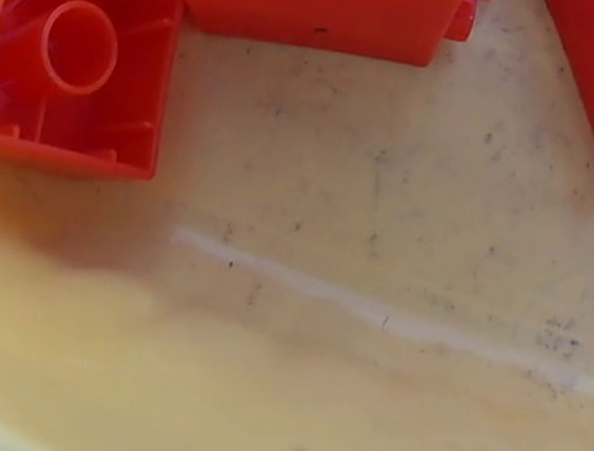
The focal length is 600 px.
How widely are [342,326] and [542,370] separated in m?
0.033

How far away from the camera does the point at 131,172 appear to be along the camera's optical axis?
0.258 feet

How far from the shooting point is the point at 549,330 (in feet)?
0.294

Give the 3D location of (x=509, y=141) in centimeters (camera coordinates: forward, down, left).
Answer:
(9.2, -1.4, -3.4)

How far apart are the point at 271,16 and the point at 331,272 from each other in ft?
0.129

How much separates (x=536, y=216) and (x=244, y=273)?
0.047m

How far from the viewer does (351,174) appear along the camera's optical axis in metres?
0.093

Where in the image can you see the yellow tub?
[334, 403]

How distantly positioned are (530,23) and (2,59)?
3.25 inches

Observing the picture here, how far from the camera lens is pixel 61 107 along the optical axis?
76 mm

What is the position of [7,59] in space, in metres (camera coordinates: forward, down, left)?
(0.068, -0.021, 0.037)

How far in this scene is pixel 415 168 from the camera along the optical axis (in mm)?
92

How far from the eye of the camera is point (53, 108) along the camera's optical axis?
75 millimetres

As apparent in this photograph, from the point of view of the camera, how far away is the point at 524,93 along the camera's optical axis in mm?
92

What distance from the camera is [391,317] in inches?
3.58
